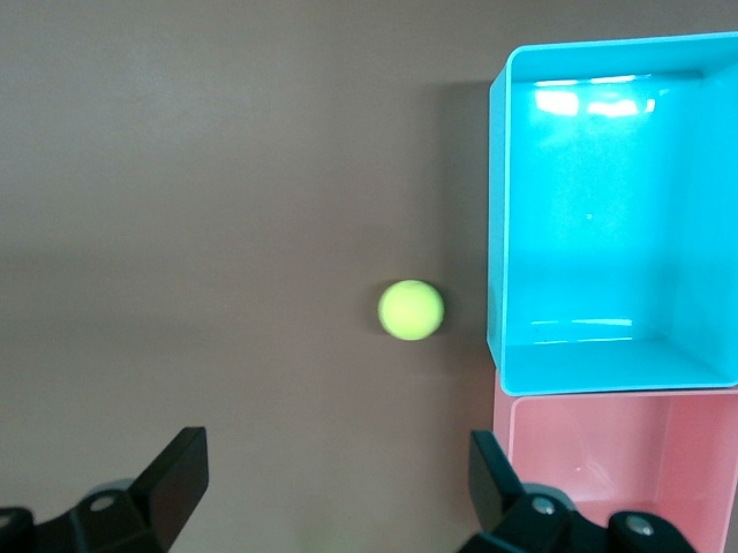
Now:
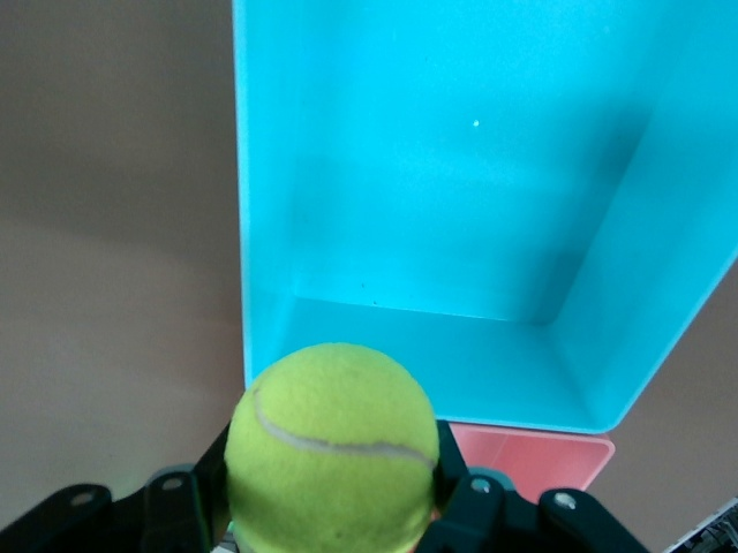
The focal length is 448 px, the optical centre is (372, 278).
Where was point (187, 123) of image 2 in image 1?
[429, 243]
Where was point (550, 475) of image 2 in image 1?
[712, 450]
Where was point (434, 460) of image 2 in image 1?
on the gripper
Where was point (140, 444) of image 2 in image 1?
[374, 494]
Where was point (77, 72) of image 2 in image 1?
[374, 226]
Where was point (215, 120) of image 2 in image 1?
[444, 238]
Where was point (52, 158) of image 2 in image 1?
[352, 275]
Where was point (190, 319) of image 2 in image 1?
[422, 373]
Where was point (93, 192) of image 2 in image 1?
[372, 292]
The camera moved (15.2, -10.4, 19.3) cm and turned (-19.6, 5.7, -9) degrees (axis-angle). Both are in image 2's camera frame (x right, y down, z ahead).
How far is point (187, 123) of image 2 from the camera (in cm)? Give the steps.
In image 1: (429, 243)
Lens distortion: small
Corrected for the turn = (429, 243) rotated by (19.6, -5.7, 9) degrees = (405, 86)
Shift in x = 405 − 187 = 218 px
Pixels from centre = 405 − 372 = 33 px
Depth = (focal length × move right − pixels from centre × move ahead) ÷ shift = (448 × 15.2 − 33 × 19.3) ÷ 218 = (6809.6 − 636.9) ÷ 218 = 6172.7 ÷ 218 = 28.3 cm
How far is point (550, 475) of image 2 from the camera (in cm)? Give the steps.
In image 1: (712, 450)
Lens distortion: small
Corrected for the turn = (712, 450) rotated by (19.6, -5.7, 9) degrees = (608, 324)
Shift in y = 324 − 475 = -151 px
Pixels from centre = 324 − 278 = 46 px
Depth = (focal length × move down − pixels from centre × move ahead) ÷ shift = (448 × (-10.4) − 46 × 19.3) ÷ (-151) = (-4659.2 − 887.8) ÷ (-151) = -5547 ÷ (-151) = 36.7 cm
